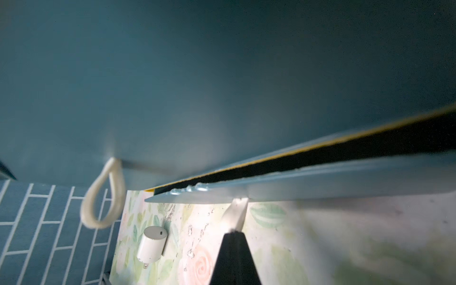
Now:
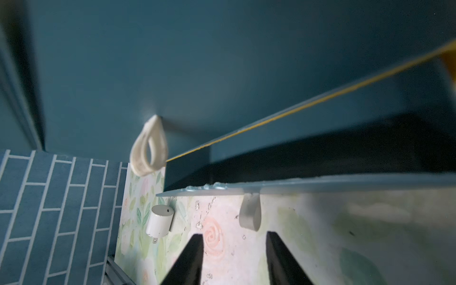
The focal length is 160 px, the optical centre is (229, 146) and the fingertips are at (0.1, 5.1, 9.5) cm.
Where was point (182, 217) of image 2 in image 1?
[175, 241]
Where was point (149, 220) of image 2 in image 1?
[141, 243]
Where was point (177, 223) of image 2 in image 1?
[170, 247]
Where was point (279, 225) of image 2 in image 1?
[273, 267]
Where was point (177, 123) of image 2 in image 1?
[140, 164]
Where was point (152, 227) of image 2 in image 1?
[143, 252]
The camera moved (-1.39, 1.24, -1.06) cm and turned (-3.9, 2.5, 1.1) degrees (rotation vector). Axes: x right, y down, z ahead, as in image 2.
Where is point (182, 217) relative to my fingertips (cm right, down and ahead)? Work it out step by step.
In image 1: (175, 241)
Lens distortion: small
Without the rotation = (175, 241) rotated by (3.9, -2.5, -1.1) degrees = (171, 229)
Parallax in y = 229 − 217 = 12 px
Pixels from centre = 229 − 146 = 83 px
Depth = (focal length × move down − pixels from centre × move ahead) / parallax = (160 × 1.24 − 83 × (-1.06)) / 12 = (198.4 − (-87.98)) / 12 = 286.38 / 12 = 23.9 cm
Right of the camera ≈ -6.9 cm
Down from the camera ≈ 9.8 cm
From the fingertips = (right, down, depth) − fingertips = (-6.9, 9.8, 23.9) − (0.1, 5.1, 9.5) = (-7.0, 4.7, 14.4) cm
If I closed now, would that point be between the fingertips? no
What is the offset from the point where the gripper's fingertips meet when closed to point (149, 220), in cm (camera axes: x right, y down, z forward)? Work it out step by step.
In image 1: (141, 243)
Lens distortion: small, but non-square pixels can throw off triangulation
Estimated depth ≈ 24.8 cm
Right of the camera ≈ -12.3 cm
Down from the camera ≈ 10.6 cm
From the fingertips = (right, down, depth) − fingertips = (-12.3, 10.6, 24.8) − (0.1, 5.1, 9.5) = (-12.4, 5.5, 15.3) cm
If I closed now, would that point be between the fingertips? no
